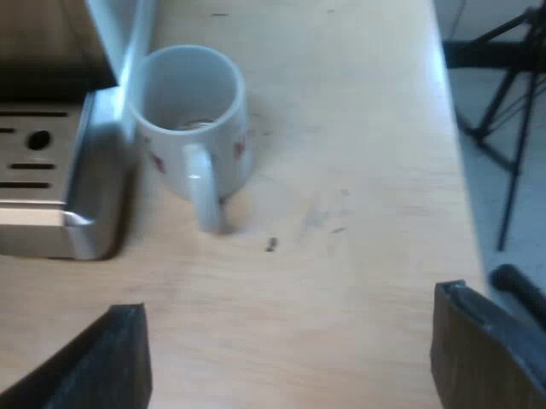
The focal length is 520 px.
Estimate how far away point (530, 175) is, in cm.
133.9
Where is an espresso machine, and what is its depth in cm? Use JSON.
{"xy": [71, 53], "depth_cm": 39.4}
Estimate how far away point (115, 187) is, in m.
0.398
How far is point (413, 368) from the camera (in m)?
0.369
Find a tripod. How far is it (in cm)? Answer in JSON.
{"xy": [518, 57], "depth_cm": 112.0}
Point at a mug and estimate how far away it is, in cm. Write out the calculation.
Position in the image: (188, 97)
Edges: (182, 45), (201, 229)
Apparent size = sqrt((201 - 182)^2 + (229 - 45)^2) = 185 px
True size: about 13.6 cm
Distance from the camera = focal length * true size / apparent size = 520 * 13.6 / 185 = 38.2 cm
